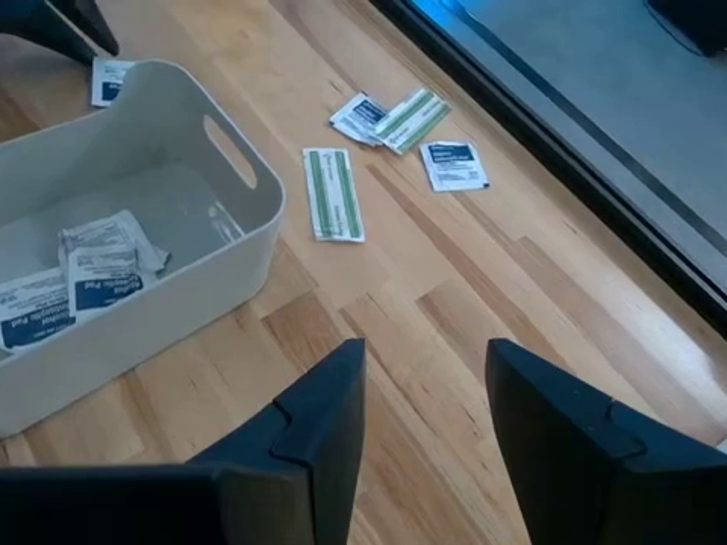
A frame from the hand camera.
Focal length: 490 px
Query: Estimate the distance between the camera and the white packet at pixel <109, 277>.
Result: 28.7cm
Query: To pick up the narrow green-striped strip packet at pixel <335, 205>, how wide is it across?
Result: 3.5cm
